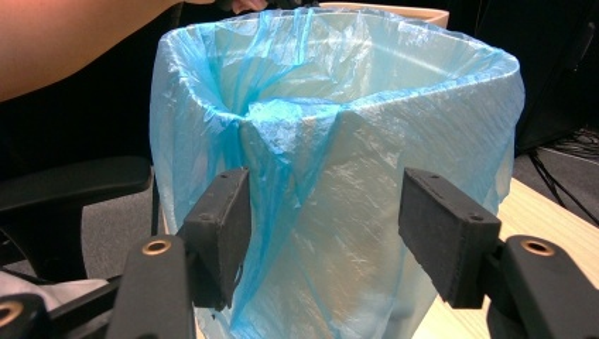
[request] Tell me the distance from the viewpoint to the point at <496, 151>. Give it in cm. Round it.
[reply] Approximately 14 cm.
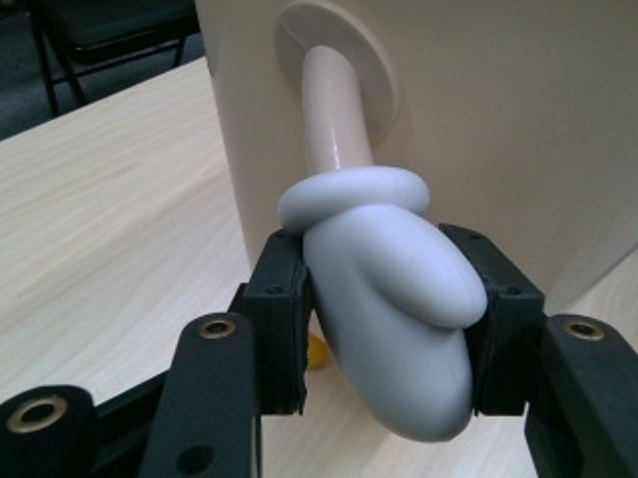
[request] Tell me the distance from the viewpoint to the point at <413, 371>. Give it in cm. Round it.
[reply] Approximately 8 cm.
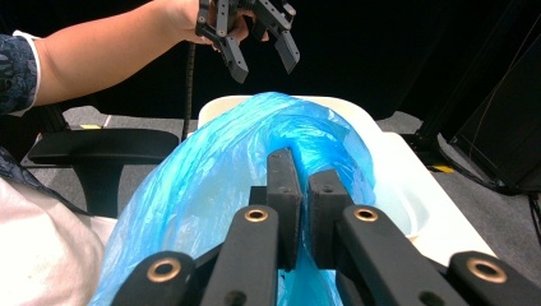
[request] Tell me the distance from the viewpoint to the point at <124, 110>. Give it in cm. Round it.
[reply] Approximately 145 cm.
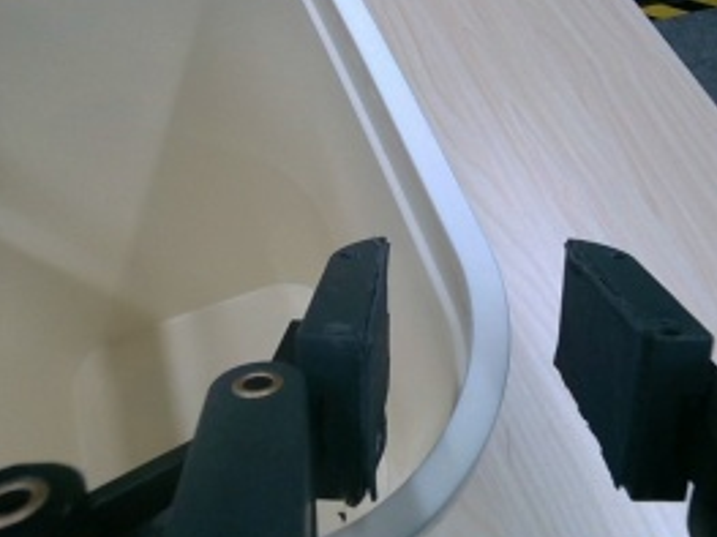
[request] Tell me the distance from the viewpoint to the point at <655, 47>. Give it in cm. Round it.
[reply] Approximately 53 cm.
